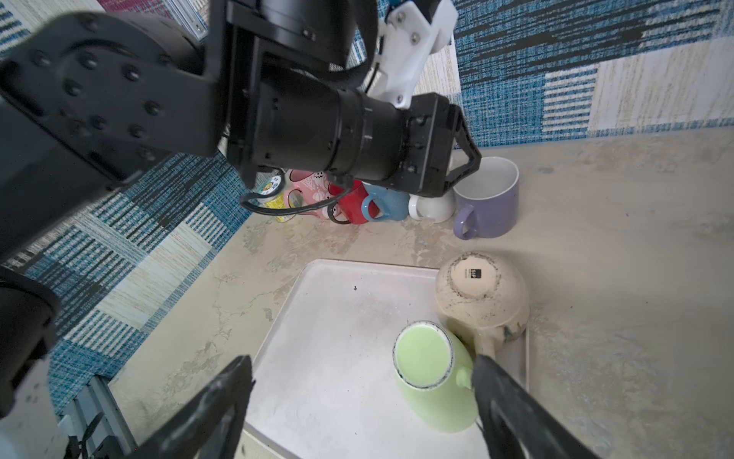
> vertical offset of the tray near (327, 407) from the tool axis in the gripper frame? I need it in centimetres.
26.4 centimetres down
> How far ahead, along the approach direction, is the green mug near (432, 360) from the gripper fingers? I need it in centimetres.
9.0 centimetres
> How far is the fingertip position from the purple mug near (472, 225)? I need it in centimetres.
34.6 centimetres
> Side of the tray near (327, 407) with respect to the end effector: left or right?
Left
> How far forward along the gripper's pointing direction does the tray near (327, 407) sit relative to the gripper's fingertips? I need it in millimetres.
142 millimetres
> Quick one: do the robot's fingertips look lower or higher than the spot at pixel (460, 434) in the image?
Higher
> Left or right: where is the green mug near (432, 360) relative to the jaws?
Right
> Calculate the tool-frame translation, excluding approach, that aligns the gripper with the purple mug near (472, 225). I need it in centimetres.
17.1 centimetres right, then 8.8 centimetres down
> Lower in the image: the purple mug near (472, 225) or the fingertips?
The fingertips
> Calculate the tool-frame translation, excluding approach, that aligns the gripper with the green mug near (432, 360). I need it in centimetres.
6.3 centimetres right, then 11.3 centimetres down
